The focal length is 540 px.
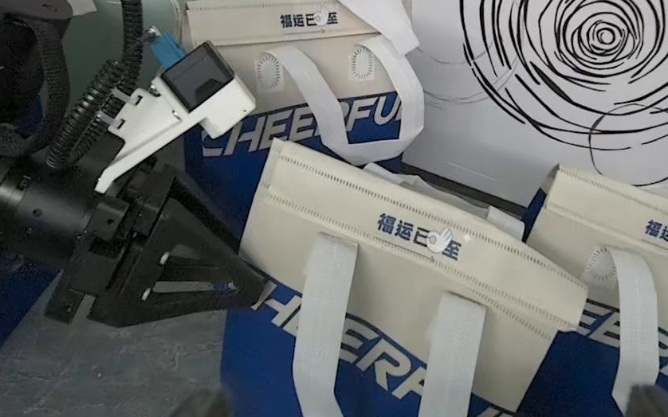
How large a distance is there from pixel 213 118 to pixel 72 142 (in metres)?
0.067

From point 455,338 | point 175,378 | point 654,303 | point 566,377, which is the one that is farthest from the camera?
point 175,378

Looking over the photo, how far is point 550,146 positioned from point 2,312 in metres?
0.579

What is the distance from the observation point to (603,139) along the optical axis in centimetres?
61.9

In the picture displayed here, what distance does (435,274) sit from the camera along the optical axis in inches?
11.96

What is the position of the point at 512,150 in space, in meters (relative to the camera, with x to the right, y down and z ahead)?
(0.236, -0.071, 0.678)

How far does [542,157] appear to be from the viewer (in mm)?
667

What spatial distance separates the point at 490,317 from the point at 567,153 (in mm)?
425

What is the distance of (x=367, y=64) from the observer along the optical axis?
47.7cm

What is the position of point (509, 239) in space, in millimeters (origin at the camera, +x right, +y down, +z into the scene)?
(97, 16, 287)

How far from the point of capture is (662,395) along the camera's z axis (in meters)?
0.086

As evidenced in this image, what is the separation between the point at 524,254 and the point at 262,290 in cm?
15.9

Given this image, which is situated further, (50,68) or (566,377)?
(566,377)

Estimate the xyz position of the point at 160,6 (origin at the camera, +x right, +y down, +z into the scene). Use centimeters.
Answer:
(-18.6, -20.8, 59.8)

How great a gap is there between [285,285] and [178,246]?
0.068m

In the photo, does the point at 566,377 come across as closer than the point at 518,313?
No

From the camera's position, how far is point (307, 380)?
1.042 ft

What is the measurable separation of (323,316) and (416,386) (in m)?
0.074

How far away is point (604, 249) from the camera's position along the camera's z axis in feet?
1.177

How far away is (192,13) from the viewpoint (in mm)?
403

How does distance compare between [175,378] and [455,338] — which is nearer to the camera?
[455,338]

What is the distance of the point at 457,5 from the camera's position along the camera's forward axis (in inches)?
23.03

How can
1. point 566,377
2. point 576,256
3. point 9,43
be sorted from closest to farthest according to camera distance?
point 9,43 < point 576,256 < point 566,377
